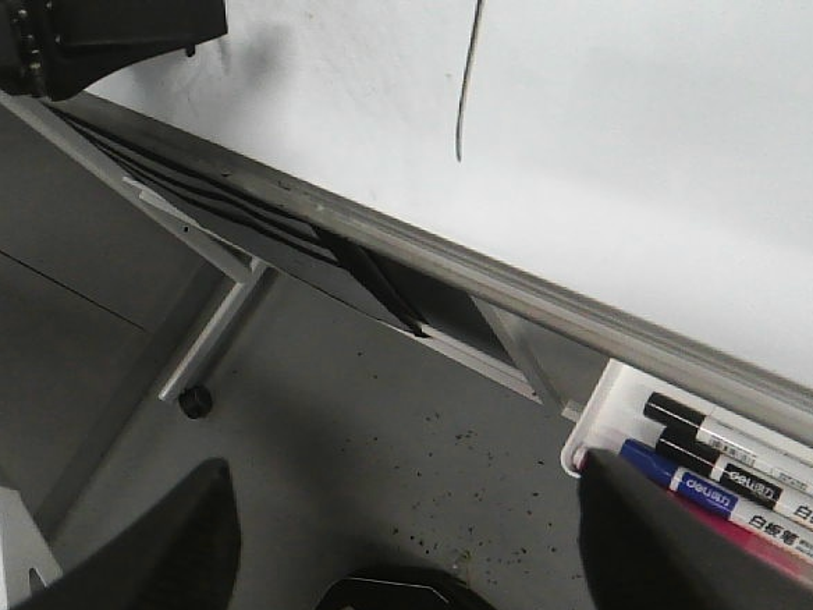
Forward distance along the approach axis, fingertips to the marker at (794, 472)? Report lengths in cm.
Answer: 19.7
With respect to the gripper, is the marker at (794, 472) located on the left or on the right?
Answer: right
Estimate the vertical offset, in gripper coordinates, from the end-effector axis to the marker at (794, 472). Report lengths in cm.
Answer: down: 12.4
